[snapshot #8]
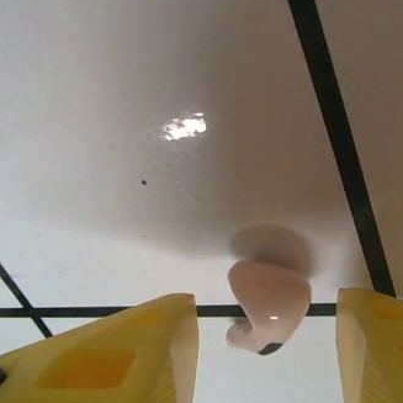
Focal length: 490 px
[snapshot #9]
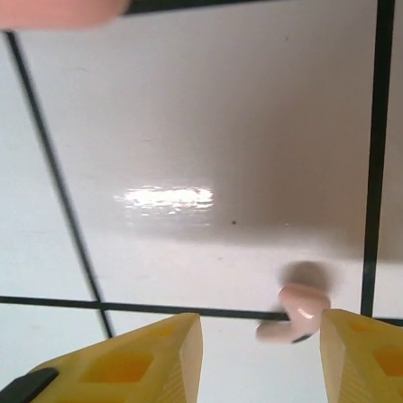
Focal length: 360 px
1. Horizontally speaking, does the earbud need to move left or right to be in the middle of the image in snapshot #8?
left
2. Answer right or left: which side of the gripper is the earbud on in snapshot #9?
right
